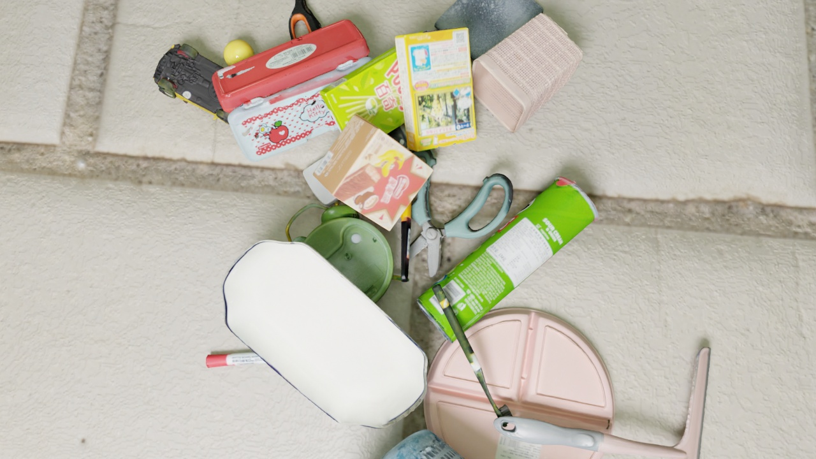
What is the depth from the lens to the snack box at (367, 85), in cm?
73.3
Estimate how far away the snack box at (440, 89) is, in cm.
72.5
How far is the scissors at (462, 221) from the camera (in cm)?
73.0
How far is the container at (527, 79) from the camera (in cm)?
74.1
